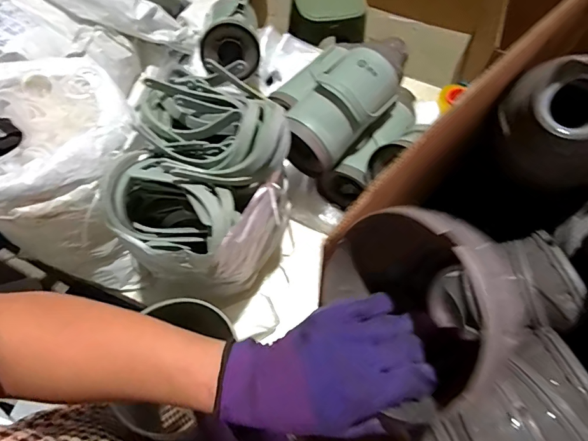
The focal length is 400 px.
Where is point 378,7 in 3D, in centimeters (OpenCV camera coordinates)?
(50.0, -125.7, 235.9)

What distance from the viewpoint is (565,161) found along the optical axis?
446 mm

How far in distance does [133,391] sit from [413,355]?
8.52 inches

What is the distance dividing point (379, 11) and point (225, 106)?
2.018 meters

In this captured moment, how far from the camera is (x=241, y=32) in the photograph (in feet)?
3.415

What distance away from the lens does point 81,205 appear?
76.8 centimetres

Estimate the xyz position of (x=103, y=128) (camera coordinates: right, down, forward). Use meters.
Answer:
(-0.375, -0.181, 0.786)

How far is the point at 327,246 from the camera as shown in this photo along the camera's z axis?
326mm

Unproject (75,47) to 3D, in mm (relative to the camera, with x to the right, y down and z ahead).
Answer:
(-566, -448, 1033)

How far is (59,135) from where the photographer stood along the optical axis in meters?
0.803

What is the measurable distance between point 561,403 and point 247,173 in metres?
0.531

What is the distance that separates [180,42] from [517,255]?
1097 mm

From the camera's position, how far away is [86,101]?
0.868 m

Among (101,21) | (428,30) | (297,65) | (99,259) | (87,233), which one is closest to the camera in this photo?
(87,233)

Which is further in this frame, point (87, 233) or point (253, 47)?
point (253, 47)

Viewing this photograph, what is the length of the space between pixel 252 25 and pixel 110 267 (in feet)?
2.680

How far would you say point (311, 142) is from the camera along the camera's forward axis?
35.76 inches

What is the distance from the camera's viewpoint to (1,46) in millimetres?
924

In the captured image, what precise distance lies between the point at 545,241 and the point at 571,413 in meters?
0.205

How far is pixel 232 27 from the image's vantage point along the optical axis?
1.028 metres

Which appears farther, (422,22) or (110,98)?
(422,22)

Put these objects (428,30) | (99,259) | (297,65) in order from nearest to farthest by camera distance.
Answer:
(99,259) → (297,65) → (428,30)

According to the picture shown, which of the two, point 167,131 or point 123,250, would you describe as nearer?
point 167,131
